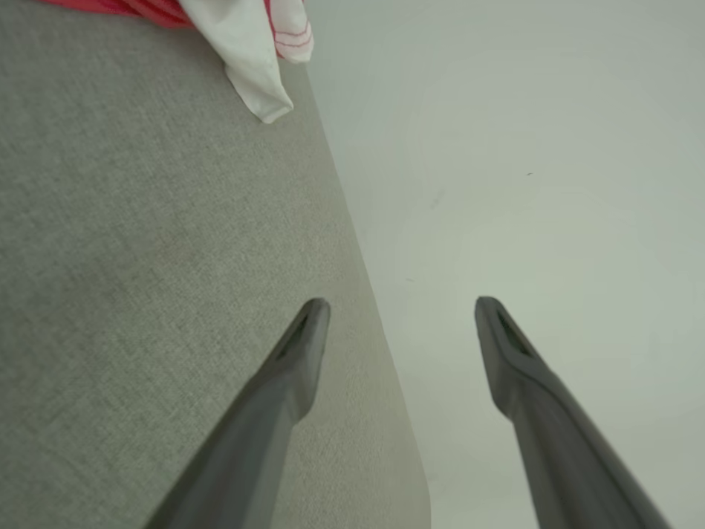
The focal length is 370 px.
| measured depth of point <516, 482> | 0.991 m. |
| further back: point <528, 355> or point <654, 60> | Point <654, 60>. |
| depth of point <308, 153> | 0.302 m. |
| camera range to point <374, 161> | 0.627 m. |
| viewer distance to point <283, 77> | 0.276 m. |
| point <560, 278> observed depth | 0.652 m. |
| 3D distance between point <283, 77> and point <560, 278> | 0.601 m. |
